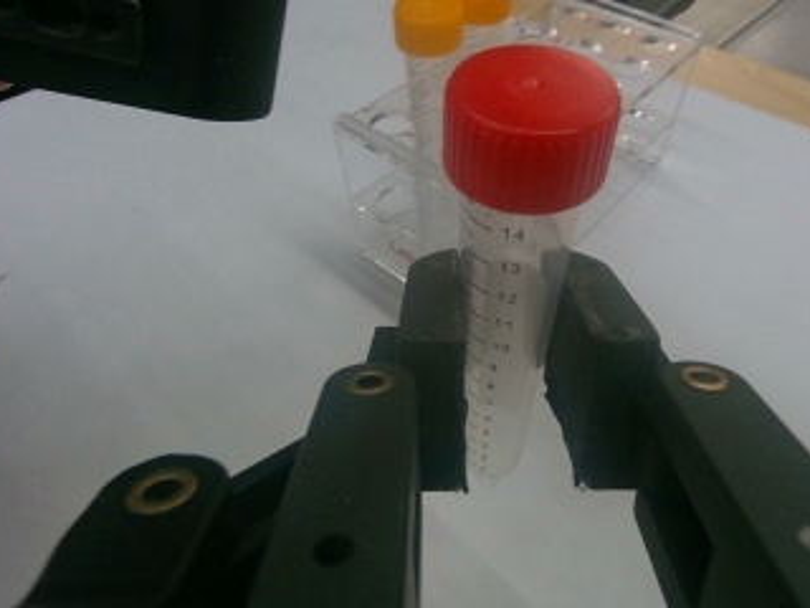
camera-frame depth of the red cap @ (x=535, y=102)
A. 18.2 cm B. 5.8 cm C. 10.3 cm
B
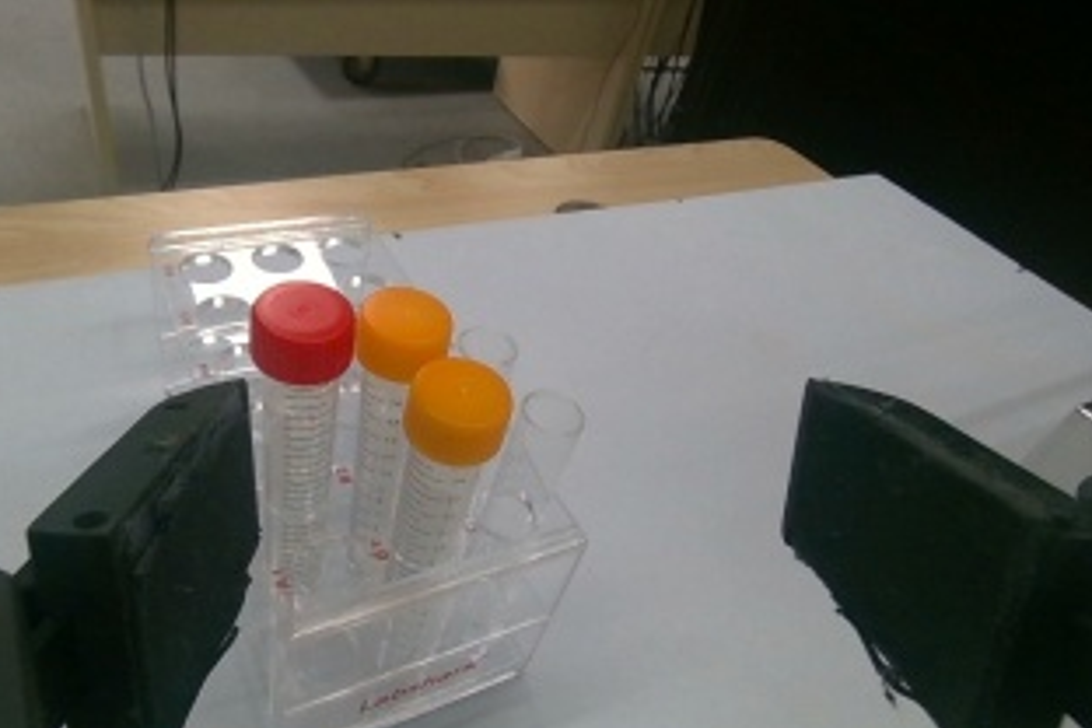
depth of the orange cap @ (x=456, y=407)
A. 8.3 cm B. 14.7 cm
B
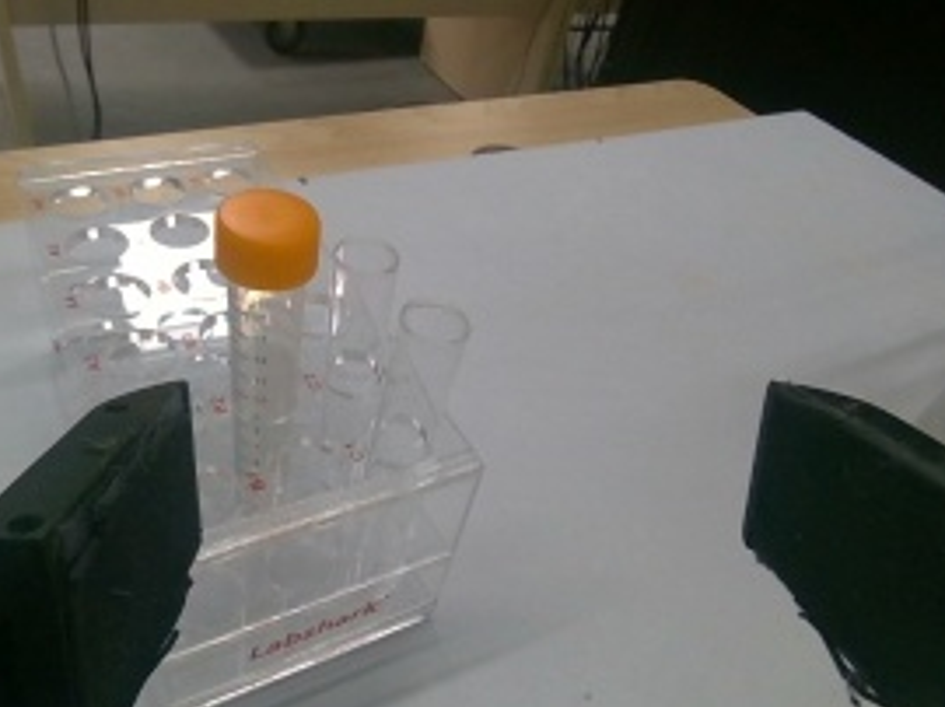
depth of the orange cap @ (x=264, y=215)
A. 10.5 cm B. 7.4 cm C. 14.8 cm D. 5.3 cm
C
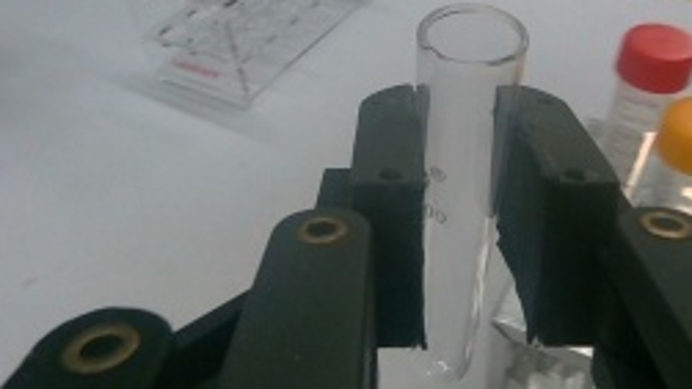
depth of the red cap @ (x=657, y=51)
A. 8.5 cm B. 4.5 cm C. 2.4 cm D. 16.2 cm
D
